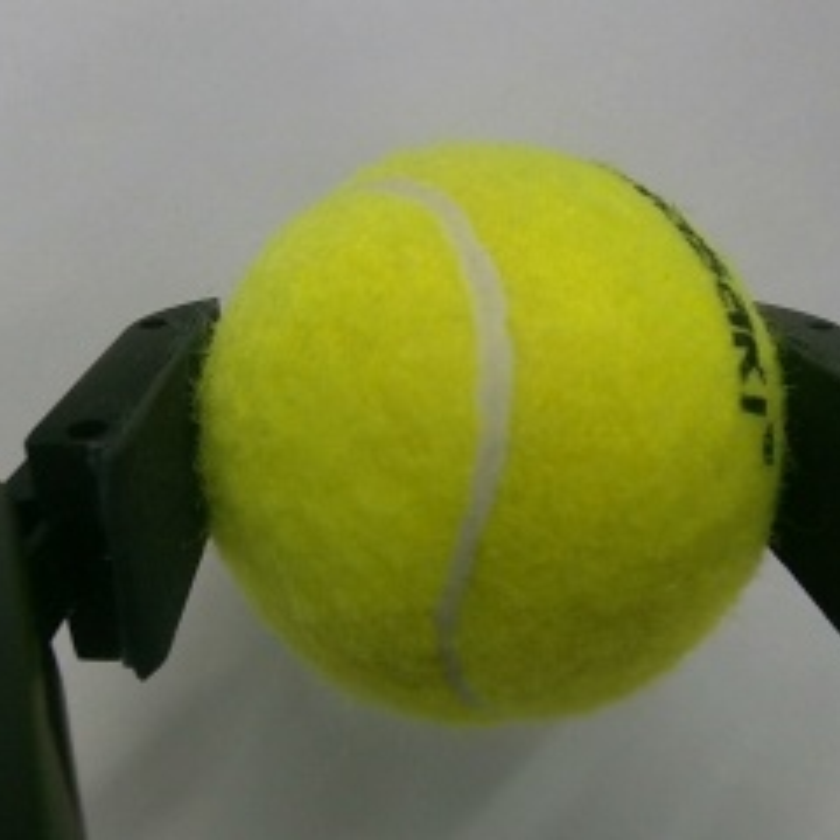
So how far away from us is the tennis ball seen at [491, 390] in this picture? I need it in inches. 2.9 inches from the camera.
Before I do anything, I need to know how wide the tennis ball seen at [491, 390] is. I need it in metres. Probably around 0.067 metres.
